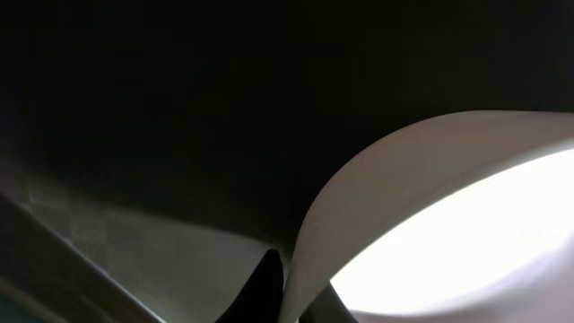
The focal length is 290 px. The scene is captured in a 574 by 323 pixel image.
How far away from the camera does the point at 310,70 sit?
7.7cm

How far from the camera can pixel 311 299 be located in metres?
0.063

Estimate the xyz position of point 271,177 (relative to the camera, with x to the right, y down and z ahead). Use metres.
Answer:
(-0.006, 0.005, 0.090)

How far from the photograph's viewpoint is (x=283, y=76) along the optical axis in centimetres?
7.7

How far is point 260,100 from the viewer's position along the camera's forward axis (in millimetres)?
80

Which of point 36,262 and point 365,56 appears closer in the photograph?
point 365,56

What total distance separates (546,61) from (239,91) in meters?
0.081

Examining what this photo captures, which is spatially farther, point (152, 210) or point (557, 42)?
point (152, 210)

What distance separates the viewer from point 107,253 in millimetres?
104

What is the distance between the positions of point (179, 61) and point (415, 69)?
0.203 ft

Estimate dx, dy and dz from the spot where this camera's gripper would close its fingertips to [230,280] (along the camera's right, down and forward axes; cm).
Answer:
(-2.1, 1.1, 1.5)

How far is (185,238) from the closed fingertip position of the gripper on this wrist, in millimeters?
36

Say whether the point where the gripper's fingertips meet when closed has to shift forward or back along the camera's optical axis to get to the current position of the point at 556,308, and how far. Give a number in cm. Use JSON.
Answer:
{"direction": "forward", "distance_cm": 1.8}

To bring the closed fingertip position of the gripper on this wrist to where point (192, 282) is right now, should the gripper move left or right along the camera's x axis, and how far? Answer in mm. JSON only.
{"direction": "left", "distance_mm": 36}

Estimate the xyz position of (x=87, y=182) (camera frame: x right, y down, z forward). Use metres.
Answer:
(-0.064, 0.007, 0.092)

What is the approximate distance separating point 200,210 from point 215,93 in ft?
0.129

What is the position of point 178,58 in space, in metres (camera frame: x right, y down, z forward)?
(-0.029, -0.027, 0.075)

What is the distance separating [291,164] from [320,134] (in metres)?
0.013

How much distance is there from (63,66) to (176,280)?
80 mm

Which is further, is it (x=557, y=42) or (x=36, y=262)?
(x=36, y=262)

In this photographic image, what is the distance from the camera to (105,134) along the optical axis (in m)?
0.084

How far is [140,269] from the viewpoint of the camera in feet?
0.352

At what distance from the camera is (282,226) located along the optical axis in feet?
0.325

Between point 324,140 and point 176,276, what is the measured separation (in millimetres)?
76

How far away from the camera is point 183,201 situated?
0.094 m
